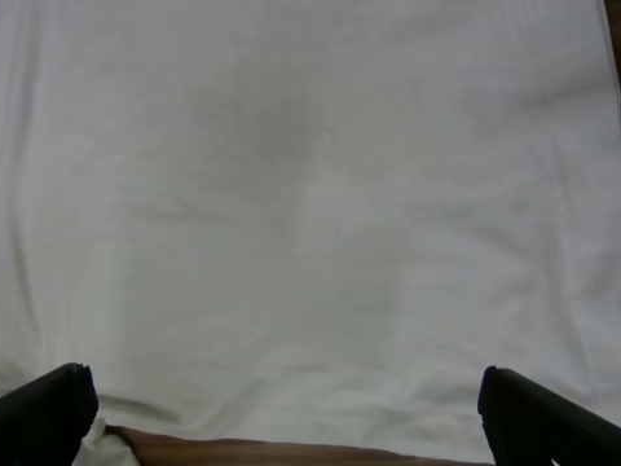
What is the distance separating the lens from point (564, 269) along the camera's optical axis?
18.2 centimetres

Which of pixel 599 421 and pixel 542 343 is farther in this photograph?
pixel 542 343

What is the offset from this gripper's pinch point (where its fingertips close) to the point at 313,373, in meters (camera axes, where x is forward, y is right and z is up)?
(0.170, 0.007, -0.054)

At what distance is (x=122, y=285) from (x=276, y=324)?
128 millimetres

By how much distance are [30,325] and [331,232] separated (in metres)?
0.341

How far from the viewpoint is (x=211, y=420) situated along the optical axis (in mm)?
331

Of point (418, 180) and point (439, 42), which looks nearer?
point (439, 42)

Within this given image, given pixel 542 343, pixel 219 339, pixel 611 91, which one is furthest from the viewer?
pixel 219 339

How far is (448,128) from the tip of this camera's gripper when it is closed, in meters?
0.128

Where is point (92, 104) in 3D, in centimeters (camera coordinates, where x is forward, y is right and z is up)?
(24.4, -13.1, 7.7)

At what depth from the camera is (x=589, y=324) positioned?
7.39 inches

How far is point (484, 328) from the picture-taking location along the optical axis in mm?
207

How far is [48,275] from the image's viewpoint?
0.339 metres

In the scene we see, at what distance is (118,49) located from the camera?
221 mm

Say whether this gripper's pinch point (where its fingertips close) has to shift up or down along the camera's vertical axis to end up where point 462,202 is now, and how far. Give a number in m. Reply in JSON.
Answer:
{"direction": "up", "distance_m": 0.048}

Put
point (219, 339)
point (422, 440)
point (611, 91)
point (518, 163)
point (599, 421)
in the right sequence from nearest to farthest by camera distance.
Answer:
1. point (599, 421)
2. point (611, 91)
3. point (518, 163)
4. point (422, 440)
5. point (219, 339)

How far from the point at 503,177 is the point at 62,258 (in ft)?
1.031

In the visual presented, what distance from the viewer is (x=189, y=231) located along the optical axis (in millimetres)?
255

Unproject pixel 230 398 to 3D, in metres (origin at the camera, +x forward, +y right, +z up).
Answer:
(0.309, -0.059, -0.123)

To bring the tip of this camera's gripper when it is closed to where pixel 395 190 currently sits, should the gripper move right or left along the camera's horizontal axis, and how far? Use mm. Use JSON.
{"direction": "right", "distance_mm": 44}

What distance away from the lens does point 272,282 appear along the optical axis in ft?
0.809

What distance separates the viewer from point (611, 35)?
145 millimetres

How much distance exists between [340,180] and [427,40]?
7.0cm

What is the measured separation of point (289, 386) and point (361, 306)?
9.0 cm

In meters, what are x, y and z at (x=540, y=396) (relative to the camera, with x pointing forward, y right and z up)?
(0.079, 0.042, -0.030)

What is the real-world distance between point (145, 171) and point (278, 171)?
0.091 m

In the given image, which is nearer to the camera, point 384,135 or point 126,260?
point 384,135
